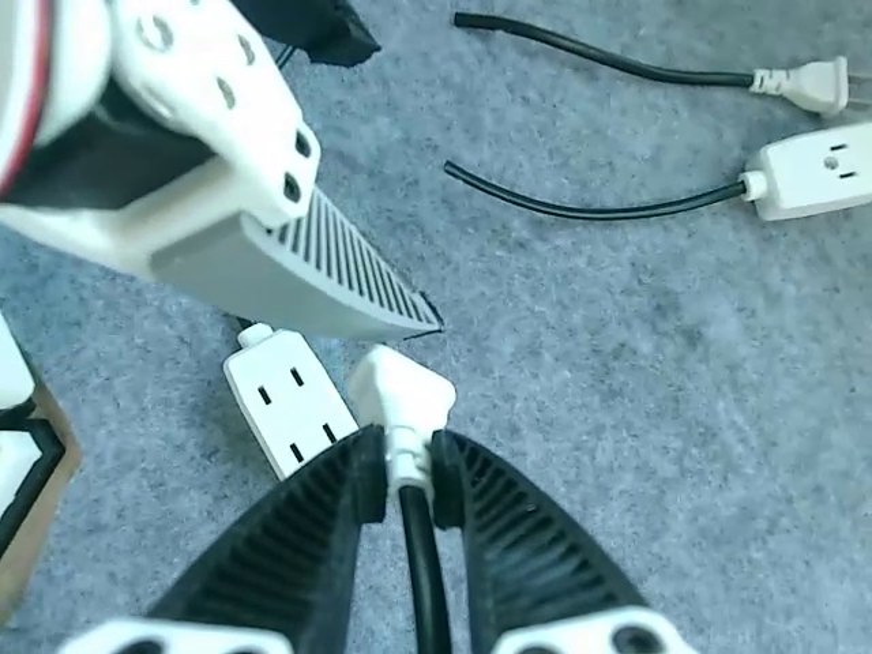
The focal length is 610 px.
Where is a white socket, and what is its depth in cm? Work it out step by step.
Pixel: (285, 405)
Edge pixels: (245, 416), (323, 369)
Apparent span = √((323 − 245)² + (416 − 369)²) = 91 px
Physical span ≈ 2.8 cm
Depth = focal length × physical span ÷ apparent span = 610 × 2.8 ÷ 91 = 18.8 cm
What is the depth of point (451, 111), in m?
0.24
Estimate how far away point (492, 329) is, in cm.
22.9
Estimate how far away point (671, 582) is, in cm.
22.3
